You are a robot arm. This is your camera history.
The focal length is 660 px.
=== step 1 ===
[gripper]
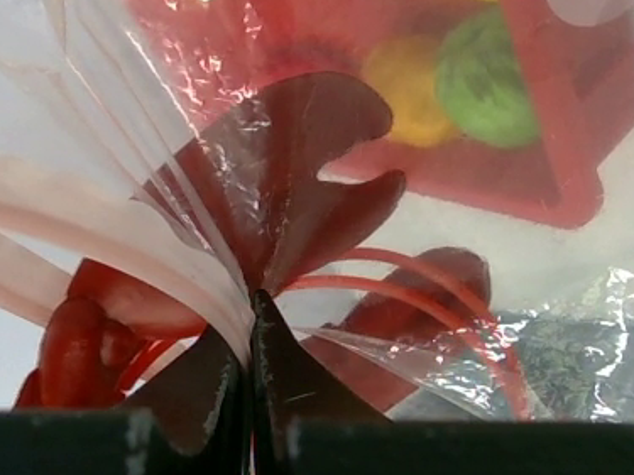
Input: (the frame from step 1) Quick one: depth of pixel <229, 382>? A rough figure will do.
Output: Approx. 95 mm.
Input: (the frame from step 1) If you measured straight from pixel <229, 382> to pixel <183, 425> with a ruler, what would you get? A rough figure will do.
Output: Approx. 18 mm.
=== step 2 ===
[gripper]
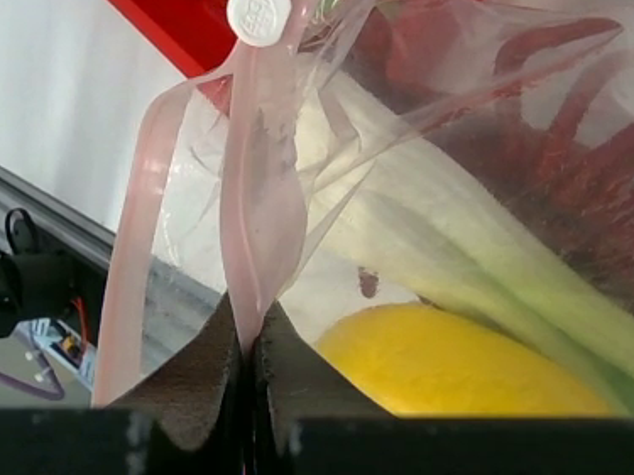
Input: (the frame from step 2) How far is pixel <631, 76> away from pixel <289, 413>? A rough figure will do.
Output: Approx. 349 mm.
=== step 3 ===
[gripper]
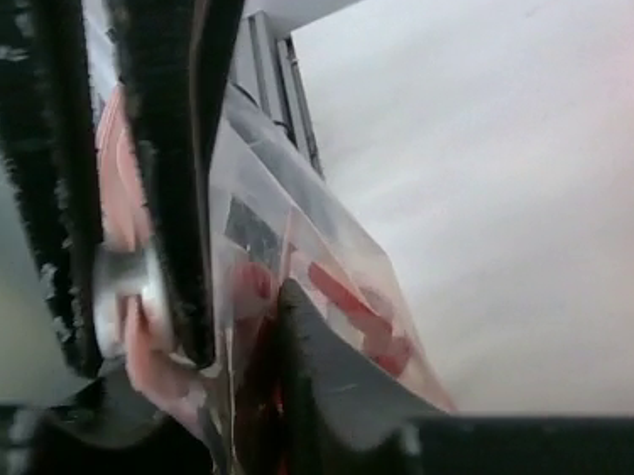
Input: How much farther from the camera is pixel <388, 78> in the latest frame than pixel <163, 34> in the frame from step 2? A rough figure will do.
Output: 177 mm.
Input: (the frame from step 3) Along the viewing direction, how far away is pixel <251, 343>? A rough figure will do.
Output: Approx. 125 mm.
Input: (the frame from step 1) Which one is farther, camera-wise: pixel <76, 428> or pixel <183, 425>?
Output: Pixel <183, 425>.
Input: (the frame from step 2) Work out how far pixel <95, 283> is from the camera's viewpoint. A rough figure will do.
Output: Approx. 605 mm.
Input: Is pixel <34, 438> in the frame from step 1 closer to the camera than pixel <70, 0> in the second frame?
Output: Yes.
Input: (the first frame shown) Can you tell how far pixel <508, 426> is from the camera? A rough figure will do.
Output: Approx. 34 mm.
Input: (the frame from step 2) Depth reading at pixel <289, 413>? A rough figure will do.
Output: Approx. 85 mm.
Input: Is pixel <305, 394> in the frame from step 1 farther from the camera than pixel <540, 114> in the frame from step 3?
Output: No.
